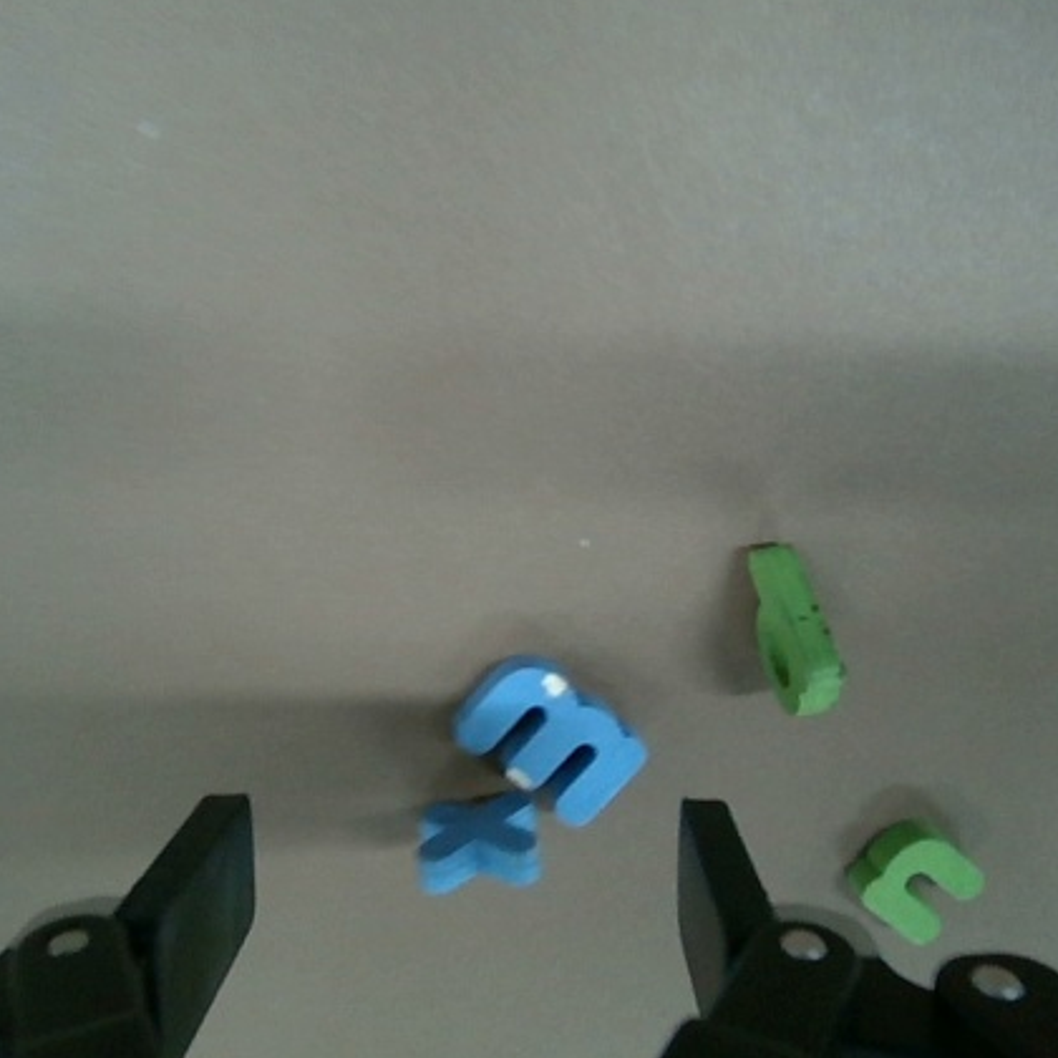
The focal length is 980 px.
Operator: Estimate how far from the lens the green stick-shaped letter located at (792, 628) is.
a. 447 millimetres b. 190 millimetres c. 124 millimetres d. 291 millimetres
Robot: b
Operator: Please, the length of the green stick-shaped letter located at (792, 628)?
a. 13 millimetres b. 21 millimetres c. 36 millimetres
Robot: c
